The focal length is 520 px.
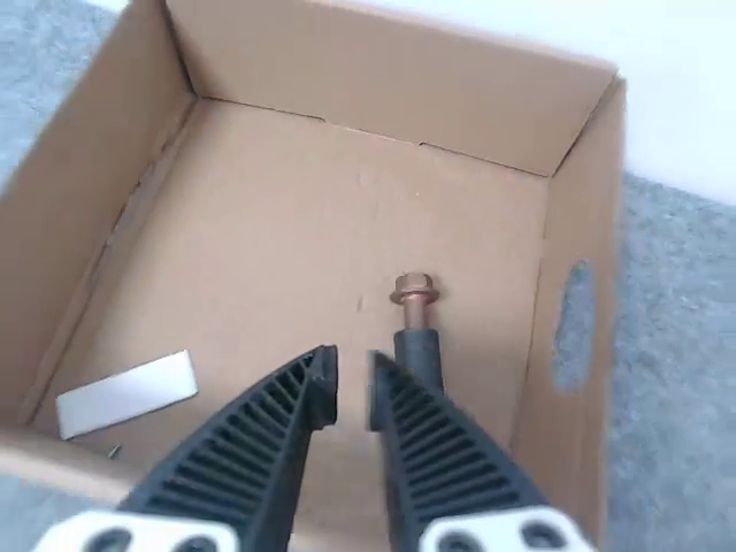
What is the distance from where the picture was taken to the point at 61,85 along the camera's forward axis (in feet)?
0.847

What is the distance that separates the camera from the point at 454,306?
225 mm

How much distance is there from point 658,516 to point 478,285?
0.372 ft

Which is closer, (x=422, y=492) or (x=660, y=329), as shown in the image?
(x=422, y=492)

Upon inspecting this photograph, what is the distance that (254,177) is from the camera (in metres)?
0.243

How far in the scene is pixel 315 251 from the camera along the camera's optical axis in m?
0.231

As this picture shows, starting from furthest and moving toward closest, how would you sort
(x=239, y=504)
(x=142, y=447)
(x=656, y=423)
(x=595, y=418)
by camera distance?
(x=656, y=423), (x=142, y=447), (x=595, y=418), (x=239, y=504)

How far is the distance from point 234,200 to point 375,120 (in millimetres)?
77

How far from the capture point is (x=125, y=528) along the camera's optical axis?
73 mm

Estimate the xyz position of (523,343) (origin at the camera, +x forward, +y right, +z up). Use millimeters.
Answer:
(221, 62, -29)

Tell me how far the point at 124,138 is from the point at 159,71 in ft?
0.116

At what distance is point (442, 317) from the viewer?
22.3 centimetres

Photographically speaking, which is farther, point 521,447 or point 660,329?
point 660,329

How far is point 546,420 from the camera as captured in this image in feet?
0.615

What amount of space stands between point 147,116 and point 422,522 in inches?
8.26

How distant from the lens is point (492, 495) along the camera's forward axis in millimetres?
83

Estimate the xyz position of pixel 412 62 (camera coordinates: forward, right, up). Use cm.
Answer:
(21.5, 1.4, 8.8)
